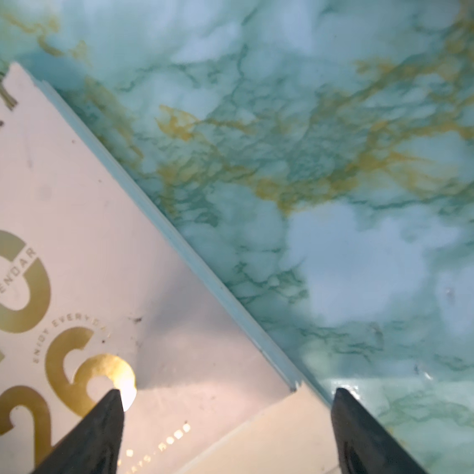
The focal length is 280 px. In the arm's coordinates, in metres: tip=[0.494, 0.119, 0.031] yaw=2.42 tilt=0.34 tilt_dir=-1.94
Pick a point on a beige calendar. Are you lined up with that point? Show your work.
Beige calendar: pixel (38, 293)
Going straight down, the gripper lands at: (223, 393)
Error right in the picture ≈ -0.071 m
Error up in the picture ≈ 0.032 m
Picture right, in the arm's axes = (cos(yaw), sin(yaw)) = (cos(2.42), sin(2.42)) = (-0.751, 0.661)
Picture up, in the arm's axes = (-sin(yaw), cos(yaw)) = (-0.661, -0.751)
Move = error right × picture right + error up × picture up = -0.071 × (-0.751, 0.661) + 0.032 × (-0.661, -0.751) = (0.032, -0.071) m
Goal = tip + move = (0.494, 0.119) + (0.032, -0.071) = (0.526, 0.048) m
Length of the move = √(0.032² + (-0.071)²) = 0.078 m
Lined up (within 0.02 m)? 0.078 ≥ 0.02, so no
